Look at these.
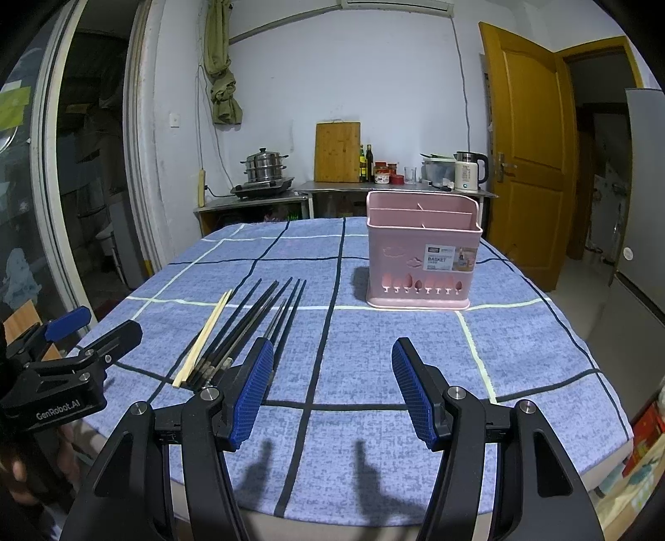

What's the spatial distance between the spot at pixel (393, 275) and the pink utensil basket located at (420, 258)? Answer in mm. 42
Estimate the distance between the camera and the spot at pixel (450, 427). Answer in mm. 62
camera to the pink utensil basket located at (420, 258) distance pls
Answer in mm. 296
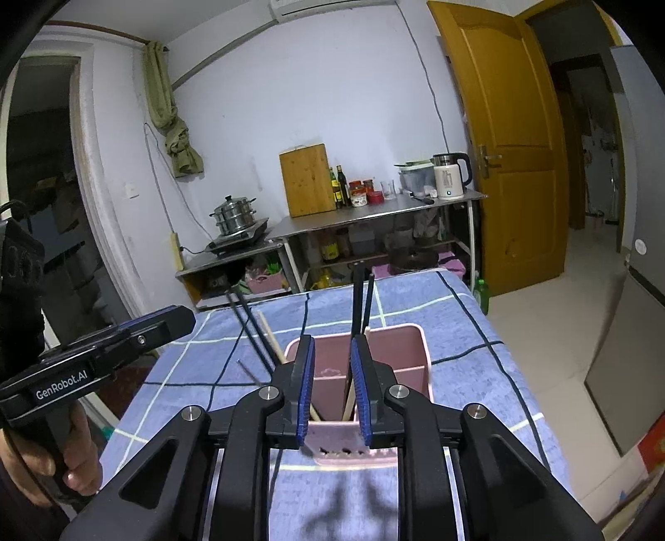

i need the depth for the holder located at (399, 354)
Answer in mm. 270
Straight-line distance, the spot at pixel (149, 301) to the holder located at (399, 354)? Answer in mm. 1390
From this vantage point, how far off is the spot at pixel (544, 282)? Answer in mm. 1381
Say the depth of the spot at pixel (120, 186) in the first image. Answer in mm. 1346
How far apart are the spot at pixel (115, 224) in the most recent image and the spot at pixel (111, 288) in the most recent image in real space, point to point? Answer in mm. 785
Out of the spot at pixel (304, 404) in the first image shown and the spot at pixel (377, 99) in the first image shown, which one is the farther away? spot at pixel (377, 99) in the first image shown
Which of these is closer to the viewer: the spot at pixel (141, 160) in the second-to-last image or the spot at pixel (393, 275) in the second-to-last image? spot at pixel (393, 275) in the second-to-last image
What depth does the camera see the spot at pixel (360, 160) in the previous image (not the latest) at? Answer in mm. 1566
